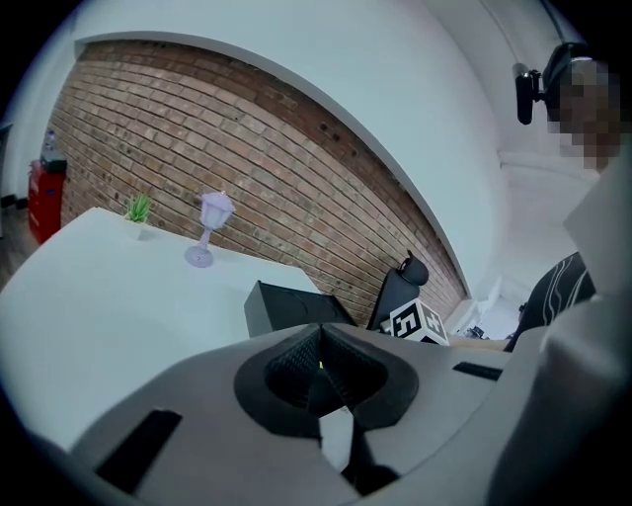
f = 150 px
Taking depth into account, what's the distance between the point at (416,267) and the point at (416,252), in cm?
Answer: 30.2 cm
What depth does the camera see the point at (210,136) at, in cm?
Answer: 44.1 cm
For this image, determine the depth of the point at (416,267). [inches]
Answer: 30.7 in
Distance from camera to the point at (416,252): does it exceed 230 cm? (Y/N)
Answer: N
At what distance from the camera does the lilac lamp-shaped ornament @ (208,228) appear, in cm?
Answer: 29.8 cm
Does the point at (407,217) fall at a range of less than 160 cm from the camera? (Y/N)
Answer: Y
